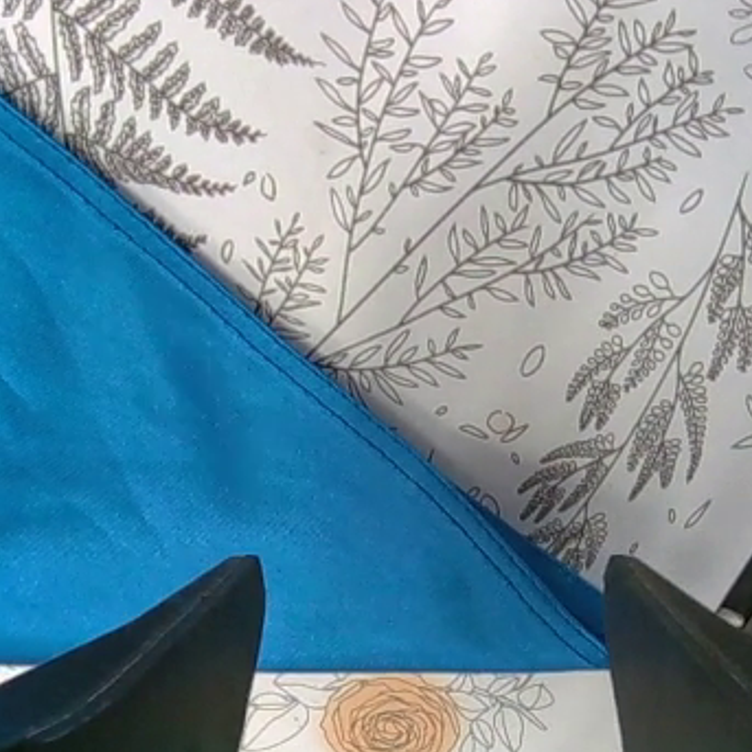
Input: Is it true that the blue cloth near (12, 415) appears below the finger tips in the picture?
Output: no
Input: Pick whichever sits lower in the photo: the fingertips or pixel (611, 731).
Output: pixel (611, 731)
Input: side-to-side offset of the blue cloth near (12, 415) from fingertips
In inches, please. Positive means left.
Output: +4.0
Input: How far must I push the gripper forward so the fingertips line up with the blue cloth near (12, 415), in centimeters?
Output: 5.9
